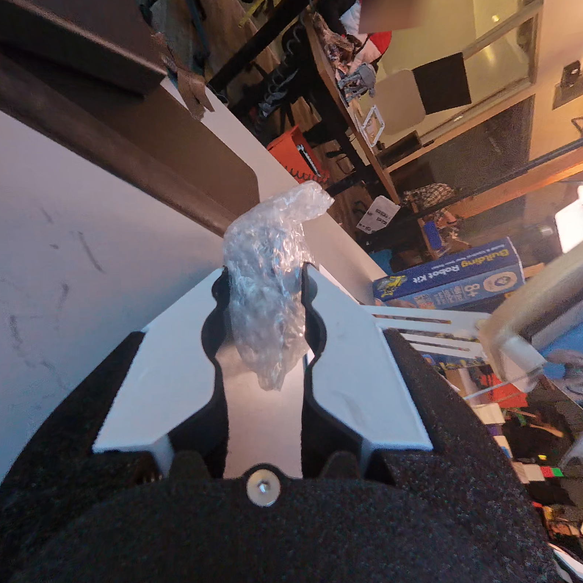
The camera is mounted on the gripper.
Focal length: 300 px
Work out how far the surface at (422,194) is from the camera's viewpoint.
~371.3 cm
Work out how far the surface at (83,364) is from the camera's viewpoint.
~12.3 cm
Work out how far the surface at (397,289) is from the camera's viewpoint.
~56.7 cm
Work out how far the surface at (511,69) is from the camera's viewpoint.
~400.3 cm
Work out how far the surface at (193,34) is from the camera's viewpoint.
~187.9 cm
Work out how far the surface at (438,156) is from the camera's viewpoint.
~475.4 cm
